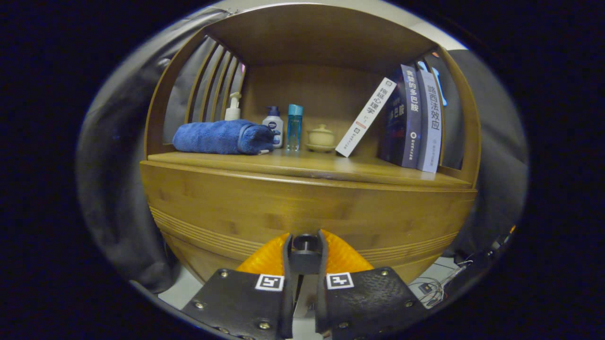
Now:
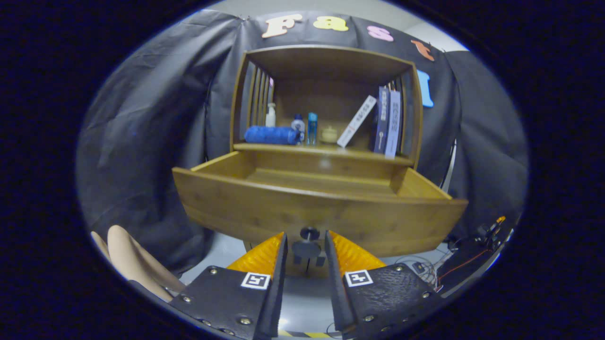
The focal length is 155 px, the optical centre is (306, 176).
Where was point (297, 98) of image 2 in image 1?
[274, 88]
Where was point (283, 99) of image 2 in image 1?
[257, 91]
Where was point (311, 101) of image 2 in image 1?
[296, 93]
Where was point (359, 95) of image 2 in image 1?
[366, 84]
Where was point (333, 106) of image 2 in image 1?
[327, 97]
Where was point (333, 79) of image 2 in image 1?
[327, 63]
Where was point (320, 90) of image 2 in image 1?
[308, 76]
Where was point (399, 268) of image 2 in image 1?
on the gripper
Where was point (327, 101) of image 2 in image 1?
[318, 91]
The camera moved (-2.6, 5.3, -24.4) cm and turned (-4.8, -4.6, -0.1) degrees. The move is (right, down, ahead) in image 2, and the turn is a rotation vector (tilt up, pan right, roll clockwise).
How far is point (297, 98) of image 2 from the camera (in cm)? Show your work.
Match in image 1: (274, 88)
Lens distortion: too large to triangulate
Estimated depth ≈ 64.9 cm
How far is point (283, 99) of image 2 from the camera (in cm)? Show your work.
Match in image 1: (257, 91)
Lens distortion: too large to triangulate
Estimated depth ≈ 65.6 cm
